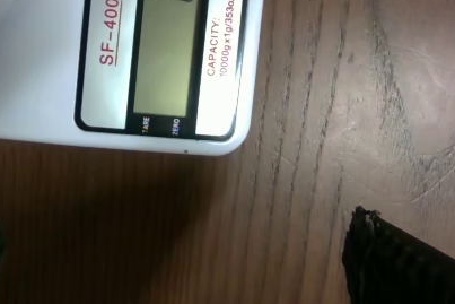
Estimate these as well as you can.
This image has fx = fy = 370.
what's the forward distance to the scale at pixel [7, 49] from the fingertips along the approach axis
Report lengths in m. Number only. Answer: 0.05
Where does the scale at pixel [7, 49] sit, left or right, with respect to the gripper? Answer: left
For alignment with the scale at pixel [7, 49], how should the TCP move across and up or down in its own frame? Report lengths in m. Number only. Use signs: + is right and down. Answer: -0.06, -0.04
